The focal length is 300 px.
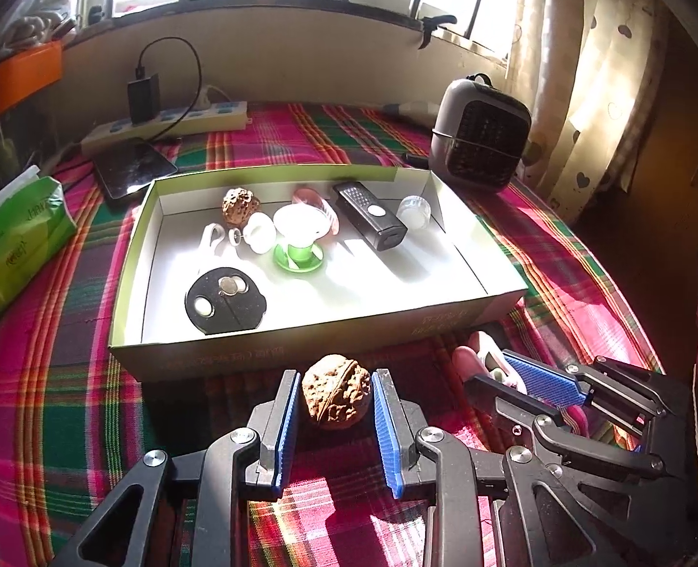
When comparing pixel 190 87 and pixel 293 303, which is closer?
pixel 293 303

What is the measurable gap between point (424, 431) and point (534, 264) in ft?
0.854

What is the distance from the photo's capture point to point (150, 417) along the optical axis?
0.365ft

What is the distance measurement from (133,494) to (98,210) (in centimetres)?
26.7

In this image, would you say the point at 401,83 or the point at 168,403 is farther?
the point at 401,83

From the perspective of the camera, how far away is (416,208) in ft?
0.744

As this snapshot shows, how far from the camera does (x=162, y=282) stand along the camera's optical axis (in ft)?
0.528

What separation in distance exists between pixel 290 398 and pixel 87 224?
24.9 centimetres

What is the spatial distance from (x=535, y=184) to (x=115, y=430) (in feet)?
2.142

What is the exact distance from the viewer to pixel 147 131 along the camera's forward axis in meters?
0.293

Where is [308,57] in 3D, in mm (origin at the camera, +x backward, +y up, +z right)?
(-413, 404, -66)

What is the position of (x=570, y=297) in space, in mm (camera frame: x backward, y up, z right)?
(-245, -10, 231)

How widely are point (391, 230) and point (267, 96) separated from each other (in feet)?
1.393

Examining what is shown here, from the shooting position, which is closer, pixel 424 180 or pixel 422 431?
pixel 422 431

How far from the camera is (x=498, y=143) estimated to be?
28.6cm

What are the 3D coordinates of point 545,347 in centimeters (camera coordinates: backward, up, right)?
(-19.3, -4.8, 15.5)

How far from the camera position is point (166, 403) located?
0.389 feet

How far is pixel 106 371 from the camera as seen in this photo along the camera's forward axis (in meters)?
0.118

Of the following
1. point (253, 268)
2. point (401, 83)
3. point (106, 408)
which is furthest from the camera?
point (401, 83)

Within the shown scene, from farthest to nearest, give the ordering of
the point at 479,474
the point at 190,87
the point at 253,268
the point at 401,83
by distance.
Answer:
the point at 401,83 → the point at 190,87 → the point at 253,268 → the point at 479,474

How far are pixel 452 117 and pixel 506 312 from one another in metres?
0.214

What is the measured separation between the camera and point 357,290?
0.190m

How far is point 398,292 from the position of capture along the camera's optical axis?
0.641 ft
